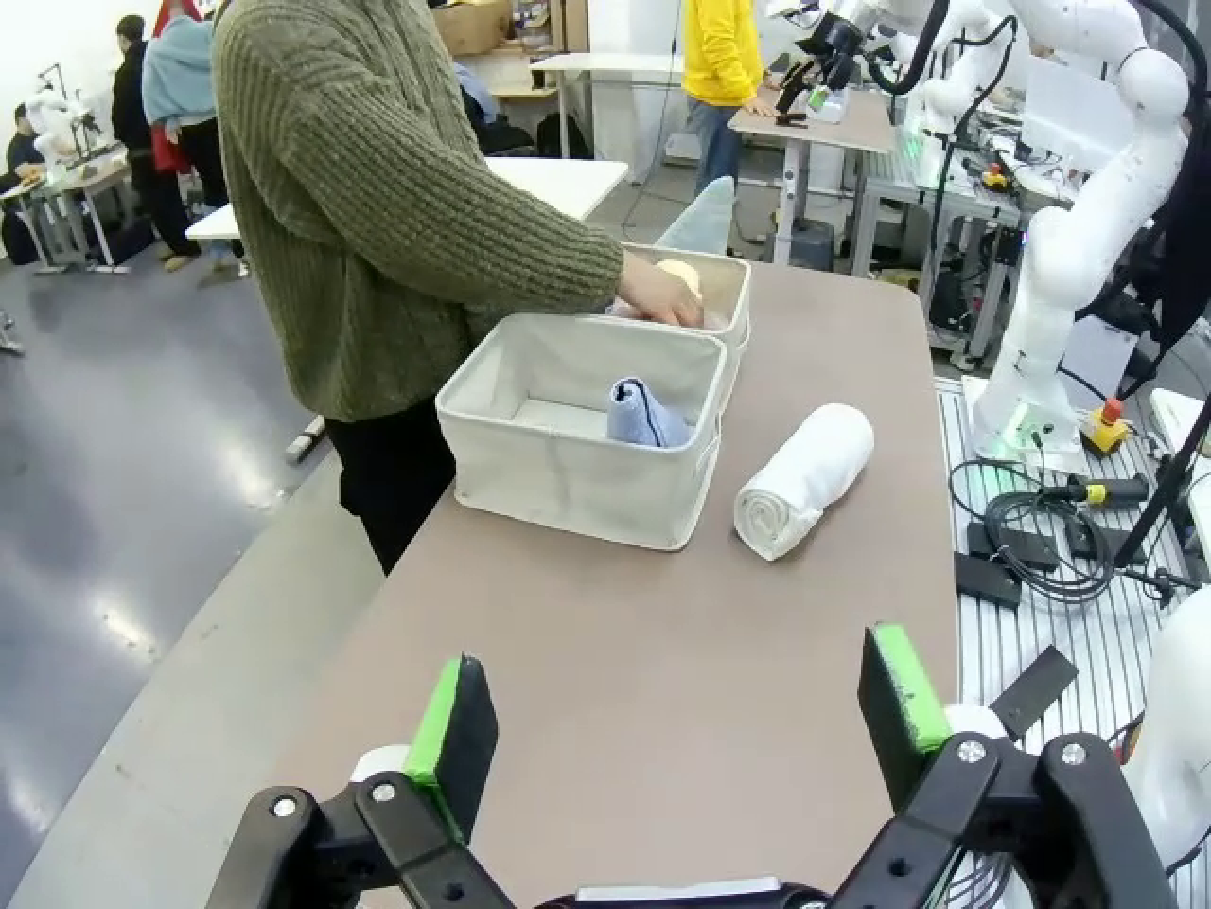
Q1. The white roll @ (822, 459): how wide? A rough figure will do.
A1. 8 centimeters

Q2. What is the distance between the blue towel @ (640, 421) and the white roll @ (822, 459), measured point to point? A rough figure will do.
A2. 22 centimeters

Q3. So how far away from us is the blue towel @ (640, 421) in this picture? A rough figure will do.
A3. 64 centimeters

